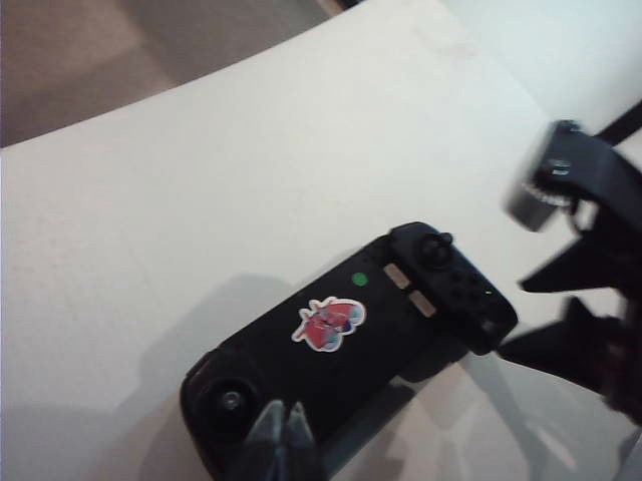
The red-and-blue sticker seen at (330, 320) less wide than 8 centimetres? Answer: yes
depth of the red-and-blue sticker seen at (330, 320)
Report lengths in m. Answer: 0.292 metres
